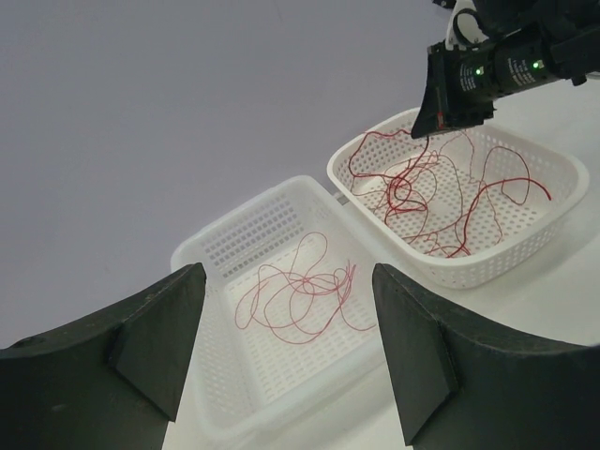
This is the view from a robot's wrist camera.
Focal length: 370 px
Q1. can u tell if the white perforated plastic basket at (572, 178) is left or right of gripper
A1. My answer: right.

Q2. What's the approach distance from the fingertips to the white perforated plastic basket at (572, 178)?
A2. Roughly 23.8cm.

